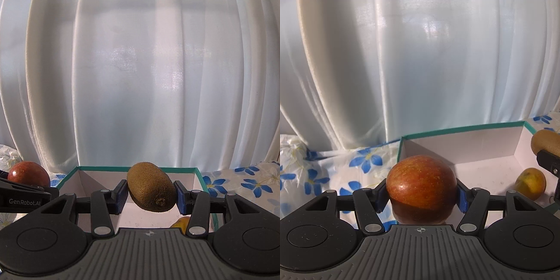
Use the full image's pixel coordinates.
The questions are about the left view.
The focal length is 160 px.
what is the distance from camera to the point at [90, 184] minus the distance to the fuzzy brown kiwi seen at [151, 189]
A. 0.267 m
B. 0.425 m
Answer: A. 0.267 m
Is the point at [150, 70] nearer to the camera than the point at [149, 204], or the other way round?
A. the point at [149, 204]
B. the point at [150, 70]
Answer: A. the point at [149, 204]
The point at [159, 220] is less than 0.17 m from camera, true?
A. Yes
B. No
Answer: B. No
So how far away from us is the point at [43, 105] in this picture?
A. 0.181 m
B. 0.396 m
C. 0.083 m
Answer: B. 0.396 m
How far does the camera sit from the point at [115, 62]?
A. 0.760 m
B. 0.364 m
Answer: B. 0.364 m
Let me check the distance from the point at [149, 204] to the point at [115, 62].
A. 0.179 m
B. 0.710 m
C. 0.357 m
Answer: C. 0.357 m
